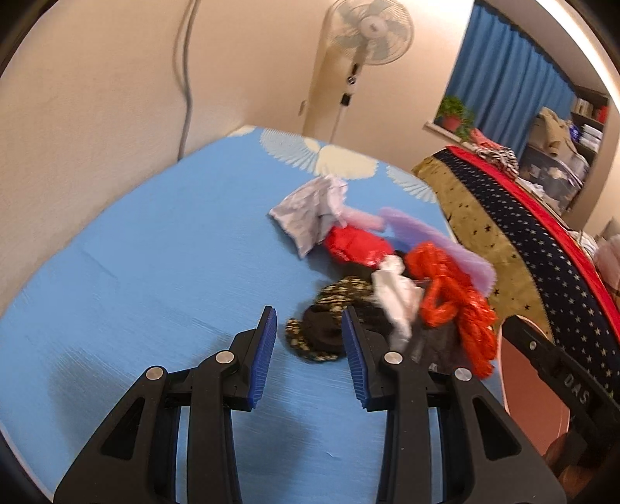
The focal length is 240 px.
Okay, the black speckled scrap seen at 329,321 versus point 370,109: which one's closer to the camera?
the black speckled scrap seen at 329,321
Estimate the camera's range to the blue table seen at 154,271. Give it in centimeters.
16.8 cm
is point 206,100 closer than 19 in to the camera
yes
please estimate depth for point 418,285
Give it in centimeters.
16.5 cm
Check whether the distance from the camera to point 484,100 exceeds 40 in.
yes
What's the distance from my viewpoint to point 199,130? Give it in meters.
0.345 m
